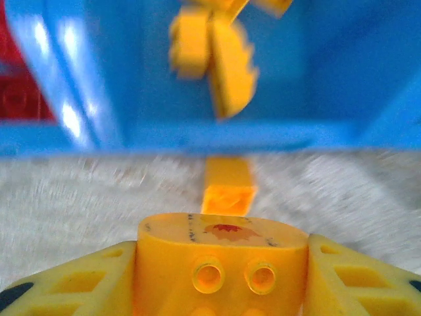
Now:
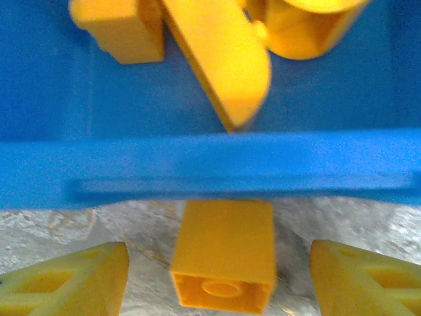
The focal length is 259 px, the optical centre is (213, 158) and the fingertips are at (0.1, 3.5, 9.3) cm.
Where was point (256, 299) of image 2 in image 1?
[244, 205]
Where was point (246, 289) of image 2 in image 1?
[240, 198]
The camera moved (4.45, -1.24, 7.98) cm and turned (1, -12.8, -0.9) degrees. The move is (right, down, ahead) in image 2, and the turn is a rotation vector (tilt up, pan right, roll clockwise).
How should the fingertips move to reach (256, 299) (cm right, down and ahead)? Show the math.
In image 1: (244, 205)
Lens distortion: small
Corrected for the turn = (244, 205) rotated by (-1, 12.8, 0.9) degrees = (305, 213)
Parallax in y = 213 − 299 = -86 px
Pixels from centre = 213 − 158 = 55 px
Depth = (focal length × move down − pixels from centre × move ahead) ÷ parallax = (259 × (-1.24) − 55 × 7.98) ÷ (-86) = (-321.16 − 438.9) ÷ (-86) = -760.06 ÷ (-86) = 8.8 cm
Right of the camera = (x − centre x) × depth ÷ focal length = (256 − 213) × 8.8 ÷ 259 = 1.5 cm
Down from the camera = (y − centre y) × depth ÷ focal length = (299 − 158) × 8.8 ÷ 259 = 4.8 cm
From the fingertips = (right, down, depth) − fingertips = (1.5, 4.8, 8.8) − (0.1, 3.5, 9.3) = (1.4, 1.3, -0.5) cm
Between the fingers? maybe
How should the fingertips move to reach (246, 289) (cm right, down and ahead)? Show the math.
In image 1: (240, 198)
Lens distortion: small
Corrected for the turn = (240, 198) rotated by (-1, 12.8, 0.9) degrees = (300, 206)
Parallax in y = 206 − 289 = -83 px
Pixels from centre = 206 − 158 = 48 px
Depth = (focal length × move down − pixels from centre × move ahead) ÷ parallax = (259 × (-1.24) − 48 × 7.98) ÷ (-83) = (-321.16 − 383.04) ÷ (-83) = -704.2 ÷ (-83) = 8.5 cm
Right of the camera = (x − centre x) × depth ÷ focal length = (246 − 213) × 8.5 ÷ 259 = 1.1 cm
Down from the camera = (y − centre y) × depth ÷ focal length = (289 − 158) × 8.5 ÷ 259 = 4.3 cm
From the fingertips = (right, down, depth) − fingertips = (1.1, 4.3, 8.5) − (0.1, 3.5, 9.3) = (1.0, 0.8, -0.8) cm
Between the fingers? yes
